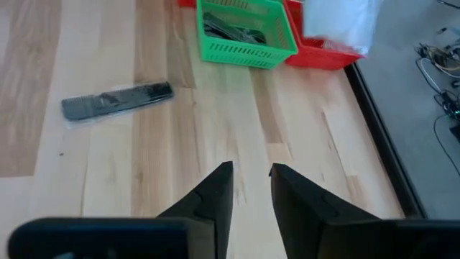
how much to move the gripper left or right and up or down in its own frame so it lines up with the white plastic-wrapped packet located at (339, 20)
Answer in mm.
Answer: Right: 181 mm; up: 93 mm
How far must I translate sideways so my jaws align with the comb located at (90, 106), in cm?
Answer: Left: 17.3 cm
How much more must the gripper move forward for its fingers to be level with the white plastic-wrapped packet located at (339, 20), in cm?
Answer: 35.5 cm
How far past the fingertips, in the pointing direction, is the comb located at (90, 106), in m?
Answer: 0.164 m
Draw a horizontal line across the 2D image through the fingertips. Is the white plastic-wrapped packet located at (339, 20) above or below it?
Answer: Above
